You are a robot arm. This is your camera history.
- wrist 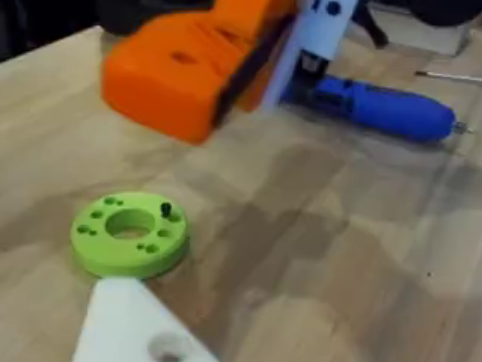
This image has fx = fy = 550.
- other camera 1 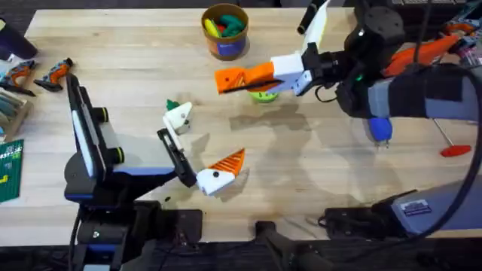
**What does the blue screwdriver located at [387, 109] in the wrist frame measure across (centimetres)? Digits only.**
4.5

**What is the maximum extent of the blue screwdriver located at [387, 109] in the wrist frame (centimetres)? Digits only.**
15.8

